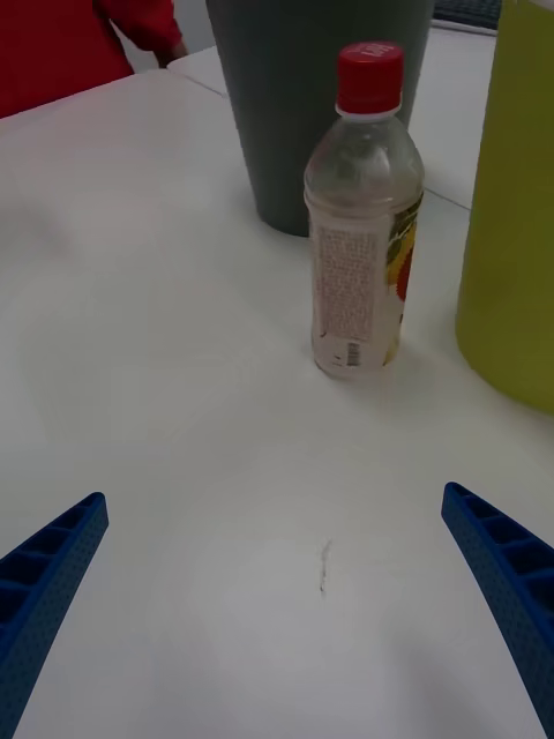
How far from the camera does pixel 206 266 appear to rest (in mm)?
459

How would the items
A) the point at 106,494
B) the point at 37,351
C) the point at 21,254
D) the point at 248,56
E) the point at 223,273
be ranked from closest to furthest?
the point at 106,494 < the point at 248,56 < the point at 37,351 < the point at 223,273 < the point at 21,254

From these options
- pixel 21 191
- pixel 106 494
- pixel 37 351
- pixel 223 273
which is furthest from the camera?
pixel 21 191

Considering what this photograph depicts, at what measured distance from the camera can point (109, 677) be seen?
0.768ft

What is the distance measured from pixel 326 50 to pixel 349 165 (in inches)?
6.25

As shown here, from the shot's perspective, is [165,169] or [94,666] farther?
[165,169]

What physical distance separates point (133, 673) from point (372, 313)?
0.813 ft

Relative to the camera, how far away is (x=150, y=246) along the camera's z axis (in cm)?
48.7

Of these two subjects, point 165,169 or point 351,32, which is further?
point 165,169

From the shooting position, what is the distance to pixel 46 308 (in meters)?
0.430

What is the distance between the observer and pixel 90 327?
0.409m

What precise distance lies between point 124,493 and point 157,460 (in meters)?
0.031

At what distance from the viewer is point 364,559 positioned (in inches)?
10.39

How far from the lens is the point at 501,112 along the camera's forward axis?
22.6 cm

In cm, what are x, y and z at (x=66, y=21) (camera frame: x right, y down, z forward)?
(-37.4, -64.0, 81.6)

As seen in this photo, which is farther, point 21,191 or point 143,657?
point 21,191

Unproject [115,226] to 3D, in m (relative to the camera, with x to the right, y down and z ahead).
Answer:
(-0.179, -0.168, 0.518)

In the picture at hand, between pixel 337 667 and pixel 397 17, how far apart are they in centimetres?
42.5

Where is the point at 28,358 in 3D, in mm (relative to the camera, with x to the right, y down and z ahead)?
(-210, -12, 389)

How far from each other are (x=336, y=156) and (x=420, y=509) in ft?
0.696

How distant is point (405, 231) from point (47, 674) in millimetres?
311

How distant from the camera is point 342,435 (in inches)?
12.58

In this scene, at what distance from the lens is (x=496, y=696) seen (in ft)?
0.714
